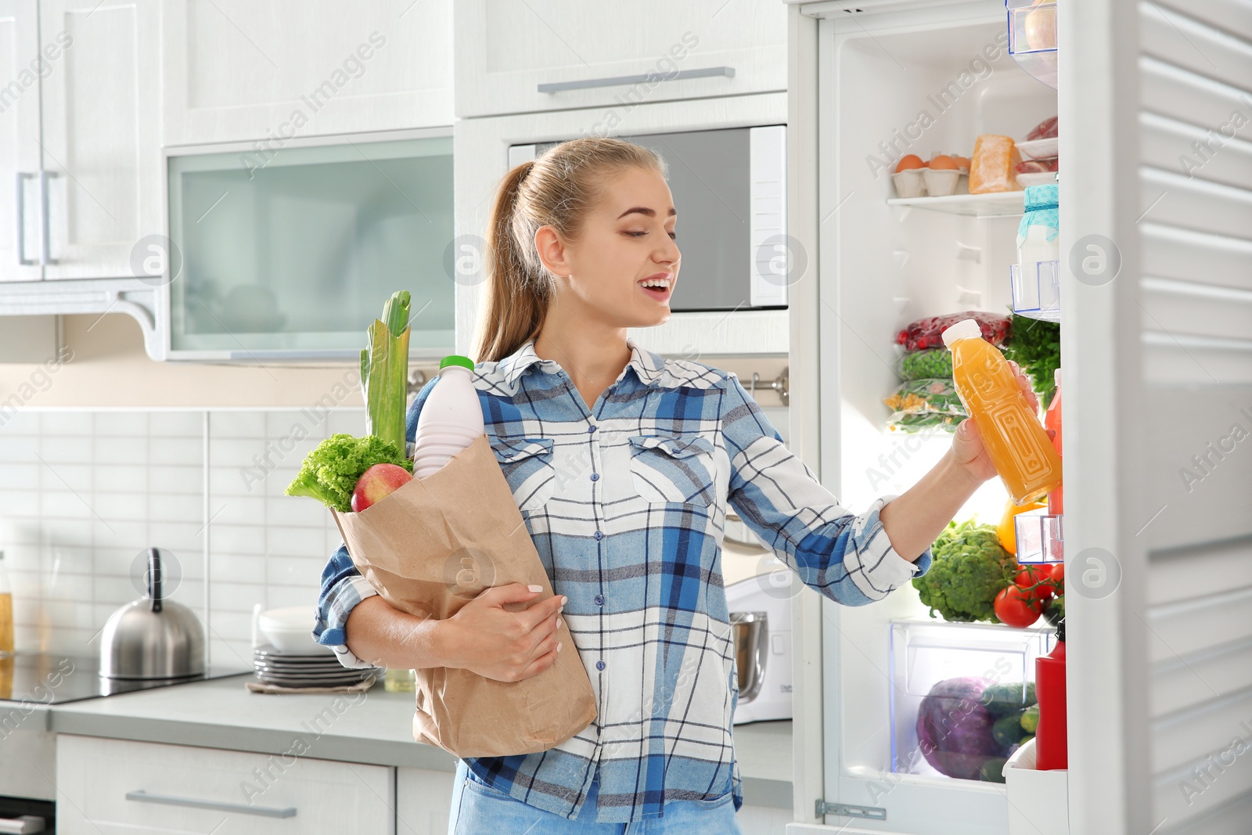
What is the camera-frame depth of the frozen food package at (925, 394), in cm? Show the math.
Edge pixels: (884, 400), (960, 400)
Physical span parallel to the image plane ~ 10.1 cm
Apparent span = 960 - 884 = 76 px
Focal length ~ 2710 px
Distance = focal length * physical span / apparent span = 2710 * 10.1 / 76 = 360.1 cm
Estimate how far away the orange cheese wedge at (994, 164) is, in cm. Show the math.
Edge pixels: (993, 134), (993, 192)
Physical span parallel to the image plane ~ 7.9 cm
Apparent span = 192 - 134 = 58 px
Distance = focal length * physical span / apparent span = 2710 * 7.9 / 58 = 369.1 cm
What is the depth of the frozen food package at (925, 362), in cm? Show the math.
Edge pixels: (899, 367), (951, 363)
Physical span parallel to the image plane ~ 7.0 cm
Apparent span = sqrt((951 - 899)**2 + (367 - 363)**2) = 52 px
Distance = focal length * physical span / apparent span = 2710 * 7.0 / 52 = 364.8 cm
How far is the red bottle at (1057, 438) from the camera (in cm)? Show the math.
Edge pixels: (1055, 370), (1058, 514)
Physical span parallel to the image plane ~ 16.2 cm
Apparent span = sqrt((1058 - 1055)**2 + (514 - 370)**2) = 144 px
Distance = focal length * physical span / apparent span = 2710 * 16.2 / 144 = 304.9 cm
